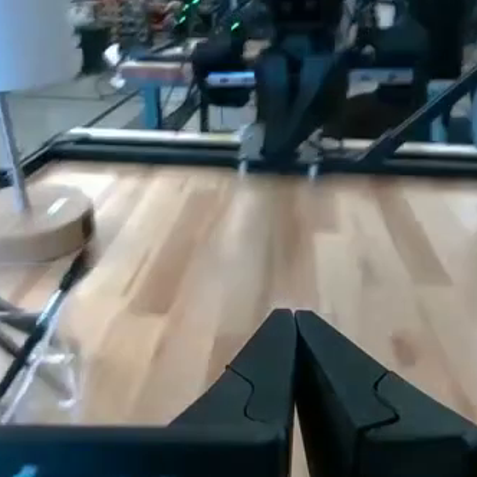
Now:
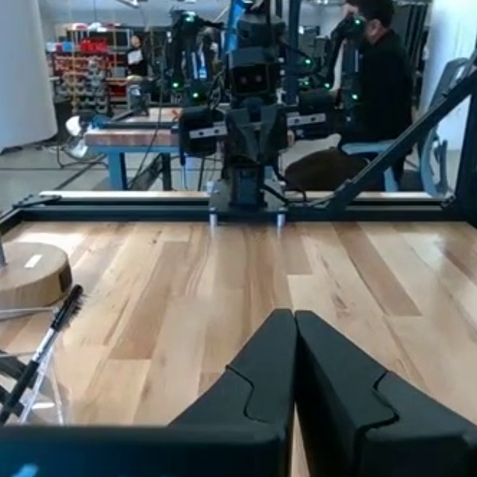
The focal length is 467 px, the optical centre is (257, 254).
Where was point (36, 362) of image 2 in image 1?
[43, 325]
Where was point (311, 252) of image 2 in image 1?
[342, 208]
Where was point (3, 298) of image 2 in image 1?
[25, 243]
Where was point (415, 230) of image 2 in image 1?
[458, 189]
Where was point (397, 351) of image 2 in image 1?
[420, 324]
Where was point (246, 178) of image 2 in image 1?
[279, 124]
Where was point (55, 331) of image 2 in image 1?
[63, 292]
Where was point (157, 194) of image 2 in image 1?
[188, 136]
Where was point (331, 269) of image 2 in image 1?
[361, 228]
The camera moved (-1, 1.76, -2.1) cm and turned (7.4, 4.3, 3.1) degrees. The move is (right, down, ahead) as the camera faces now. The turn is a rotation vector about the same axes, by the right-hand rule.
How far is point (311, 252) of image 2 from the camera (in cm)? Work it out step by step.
Match in image 1: (342, 208)
Lens distortion: small
Without the rotation = (342, 208) rotated by (-7.4, -4.3, -3.1) degrees = (305, 265)
Parallax in y = 265 - 252 = 13 px
Pixels from centre = 265 - 254 = 11 px
Depth = (focal length * move down - pixels from centre * move ahead) / parallax = (467 * 1.76 - 11 * (-2.1)) / 13 = (821.92 - (-23.1)) / 13 = 845.02 / 13 = 65.0 cm
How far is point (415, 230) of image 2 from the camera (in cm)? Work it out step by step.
Match in image 1: (458, 189)
Lens distortion: small
Without the rotation = (458, 189) rotated by (-7.4, -4.3, -3.1) degrees = (414, 241)
Parallax in y = 241 - 230 = 11 px
Pixels from centre = 241 - 254 = -13 px
Depth = (focal length * move down - pixels from centre * move ahead) / parallax = (467 * 1.76 - (-13) * (-2.1)) / 11 = (821.92 - 27.3) / 11 = 794.62 / 11 = 72.2 cm
